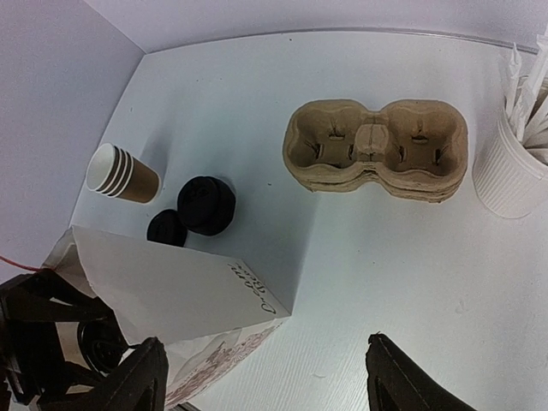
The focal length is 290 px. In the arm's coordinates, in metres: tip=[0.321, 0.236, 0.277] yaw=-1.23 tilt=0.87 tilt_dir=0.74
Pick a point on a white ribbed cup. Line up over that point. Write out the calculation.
White ribbed cup: at (510, 179)
Going straight down, the gripper lands at: (362, 312)
Gap right in the image ≈ 0.177 m
Gap up in the image ≈ 0.110 m
Image right, in the arm's axes = (cos(yaw), sin(yaw)) = (cos(-1.23), sin(-1.23)) = (0.334, -0.942)
Image up, in the arm's axes = (-sin(yaw), cos(yaw)) = (0.942, 0.334)
Move = gap right × image right + gap up × image up = 0.177 × (0.334, -0.942) + 0.110 × (0.942, 0.334) = (0.163, -0.130) m
New position = tip + move = (0.321, 0.236) + (0.163, -0.130) = (0.484, 0.106) m
Length of the move = √(0.163² + (-0.130)²) = 0.208 m
Lined up already (within 0.02 m)? 0.208 ≥ 0.02, so no
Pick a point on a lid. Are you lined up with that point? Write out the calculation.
Lid: at (166, 230)
Going straight down, the gripper lands at: (362, 312)
Gap right in the image ≈ -0.309 m
Gap up in the image ≈ 0.136 m
Image right, in the arm's axes = (cos(yaw), sin(yaw)) = (cos(-1.23), sin(-1.23)) = (0.334, -0.942)
Image up, in the arm's axes = (-sin(yaw), cos(yaw)) = (0.942, 0.334)
Move = gap right × image right + gap up × image up = -0.309 × (0.334, -0.942) + 0.136 × (0.942, 0.334) = (0.025, 0.337) m
New position = tip + move = (0.321, 0.236) + (0.025, 0.337) = (0.346, 0.573) m
Length of the move = √(0.025² + 0.337²) = 0.338 m
Lined up (within 0.02 m)? 0.338 ≥ 0.02, so no
